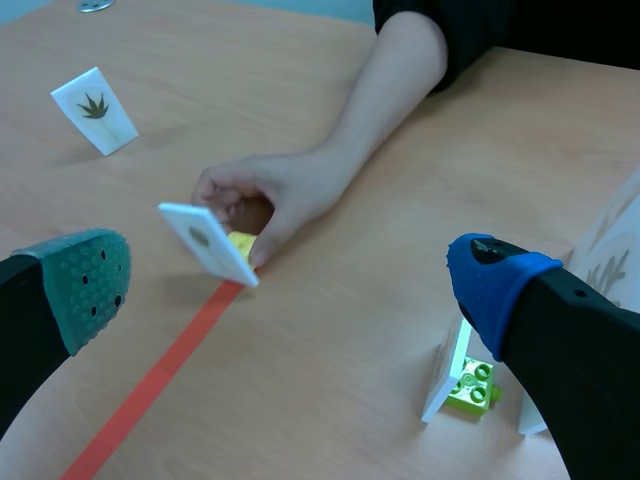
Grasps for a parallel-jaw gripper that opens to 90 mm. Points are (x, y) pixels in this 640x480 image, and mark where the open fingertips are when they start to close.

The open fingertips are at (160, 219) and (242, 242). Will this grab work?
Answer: Yes

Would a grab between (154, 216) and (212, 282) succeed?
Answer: No

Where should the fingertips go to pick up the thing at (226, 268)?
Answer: [[186, 257], [212, 210]]

